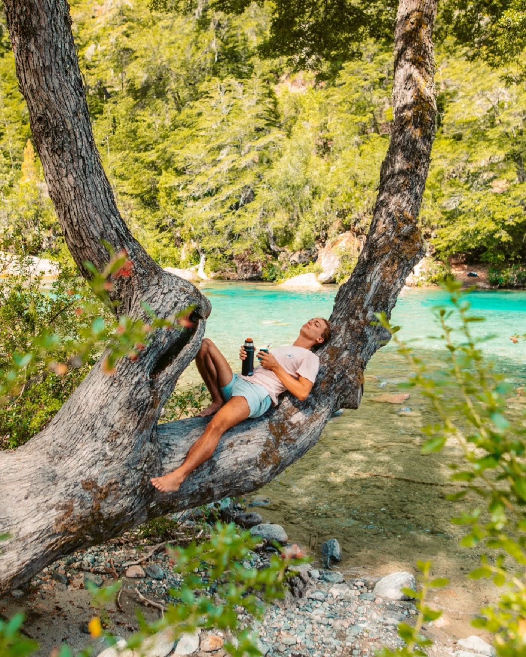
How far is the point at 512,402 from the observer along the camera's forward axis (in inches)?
336

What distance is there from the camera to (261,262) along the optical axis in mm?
33906

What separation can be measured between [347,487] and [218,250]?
100.0ft

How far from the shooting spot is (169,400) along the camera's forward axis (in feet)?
19.0

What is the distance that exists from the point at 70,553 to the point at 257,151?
113 ft

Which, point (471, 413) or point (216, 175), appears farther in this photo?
point (216, 175)

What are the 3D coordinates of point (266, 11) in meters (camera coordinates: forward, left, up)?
(38.47, -0.25, 22.53)

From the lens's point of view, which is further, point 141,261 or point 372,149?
point 372,149

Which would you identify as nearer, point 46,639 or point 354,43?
point 46,639

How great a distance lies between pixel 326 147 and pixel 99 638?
1388 inches

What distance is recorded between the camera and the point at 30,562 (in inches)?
104

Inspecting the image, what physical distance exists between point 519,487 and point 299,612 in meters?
3.03

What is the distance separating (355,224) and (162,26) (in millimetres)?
24073

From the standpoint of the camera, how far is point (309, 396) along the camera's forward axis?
399 cm

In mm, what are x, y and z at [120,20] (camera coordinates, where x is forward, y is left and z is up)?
(45000, 11858, 25581)

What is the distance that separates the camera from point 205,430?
3.34 m

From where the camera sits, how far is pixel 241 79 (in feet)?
132

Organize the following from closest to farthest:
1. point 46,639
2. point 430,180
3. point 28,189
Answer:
point 46,639, point 430,180, point 28,189

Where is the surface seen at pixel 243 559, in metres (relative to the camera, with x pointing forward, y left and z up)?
(4.03, 0.14, -1.72)

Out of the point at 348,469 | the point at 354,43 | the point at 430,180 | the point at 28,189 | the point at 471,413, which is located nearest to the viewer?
the point at 471,413

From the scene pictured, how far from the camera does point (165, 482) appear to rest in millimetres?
3098

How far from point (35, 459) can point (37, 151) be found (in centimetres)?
185

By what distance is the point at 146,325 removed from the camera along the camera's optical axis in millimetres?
2283
